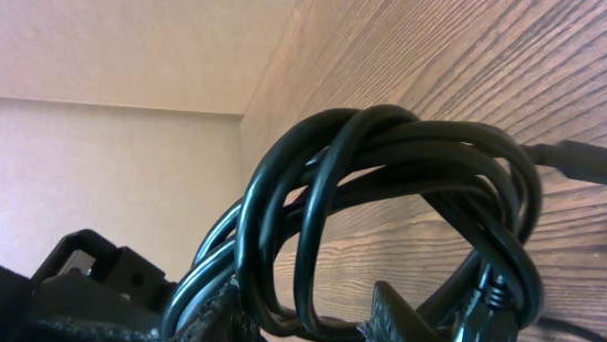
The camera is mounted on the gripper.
> depth check: the spot at (x=9, y=205) vs the spot at (x=506, y=53), which is farther
the spot at (x=9, y=205)
> I want to know how far the spot at (x=422, y=34) is from the camera.
297 mm
> What distance is the spot at (x=490, y=112) from the camera at?
236 mm
> Compute the norm of the vector from the spot at (x=173, y=97) to the spot at (x=581, y=26).
780 mm
> At what distance from the camera does the spot at (x=154, y=174) appear?
870 mm
> Compared with the spot at (x=173, y=97), is the spot at (x=581, y=26) closer to the camera? Write 1 for yes and 0 for no.
1
> distance the spot at (x=490, y=112) and the spot at (x=506, y=53)
39 mm
